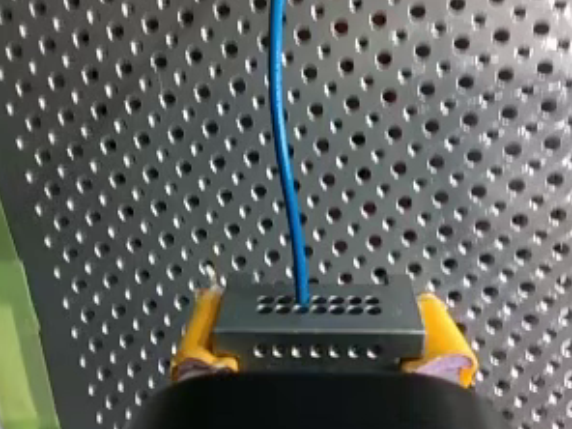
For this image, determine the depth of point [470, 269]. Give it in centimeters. It's about 32.6 centimeters away.
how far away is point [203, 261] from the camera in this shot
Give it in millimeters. The camera is 346 millimeters from point [203, 261].
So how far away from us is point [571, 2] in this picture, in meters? Close to 0.290 meters.
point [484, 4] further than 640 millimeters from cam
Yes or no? no
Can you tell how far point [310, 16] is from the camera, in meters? Roughly 0.308 meters from the viewpoint.
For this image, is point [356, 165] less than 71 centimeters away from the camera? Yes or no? yes
